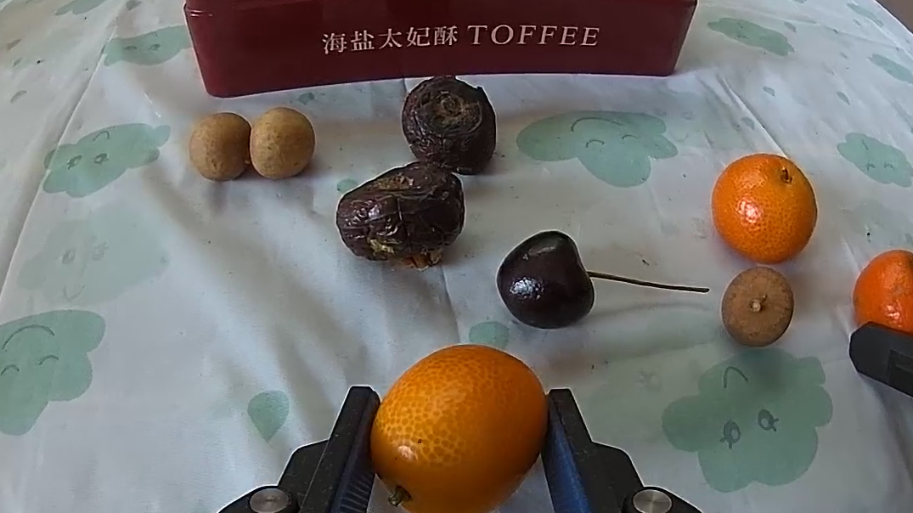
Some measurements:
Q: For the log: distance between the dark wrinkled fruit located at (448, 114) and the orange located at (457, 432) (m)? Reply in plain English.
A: Going straight from the dark wrinkled fruit located at (448, 114) to the orange located at (457, 432) covers 0.12 meters.
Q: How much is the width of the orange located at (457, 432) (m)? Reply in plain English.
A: The orange located at (457, 432) has a width of 0.03 meters.
